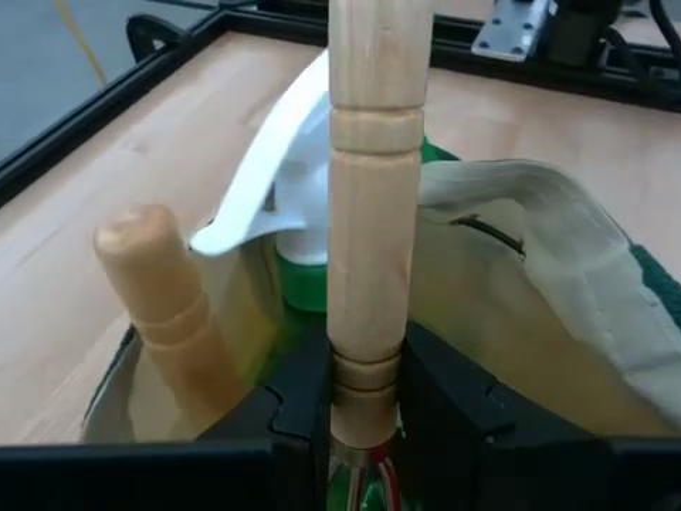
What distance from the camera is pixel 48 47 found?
241.0 cm

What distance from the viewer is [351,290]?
90 millimetres

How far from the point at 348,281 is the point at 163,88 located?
0.439 metres

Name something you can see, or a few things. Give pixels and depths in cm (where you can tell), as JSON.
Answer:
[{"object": "wooden tool handle", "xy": [375, 185], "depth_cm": 8.2}, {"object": "green spray bottle", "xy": [288, 185]}]

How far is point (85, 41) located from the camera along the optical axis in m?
2.457

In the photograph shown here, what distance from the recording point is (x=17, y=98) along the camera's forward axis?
6.836 feet

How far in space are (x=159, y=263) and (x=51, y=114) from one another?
7.737 ft

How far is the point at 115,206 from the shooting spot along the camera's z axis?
0.343 metres

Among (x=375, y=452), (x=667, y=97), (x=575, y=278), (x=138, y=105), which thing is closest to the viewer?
(x=375, y=452)

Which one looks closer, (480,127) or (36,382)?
(36,382)

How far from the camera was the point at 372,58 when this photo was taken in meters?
0.074

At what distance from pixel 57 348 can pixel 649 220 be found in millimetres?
392

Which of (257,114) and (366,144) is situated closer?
(366,144)

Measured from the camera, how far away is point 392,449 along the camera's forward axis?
0.338 feet

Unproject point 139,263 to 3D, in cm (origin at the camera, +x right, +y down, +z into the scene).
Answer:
(-4.1, 0.2, 9.1)

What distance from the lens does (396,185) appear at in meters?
0.082

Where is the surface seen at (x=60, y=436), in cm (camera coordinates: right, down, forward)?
(-14.8, 9.5, 23.1)

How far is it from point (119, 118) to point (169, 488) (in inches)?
17.94
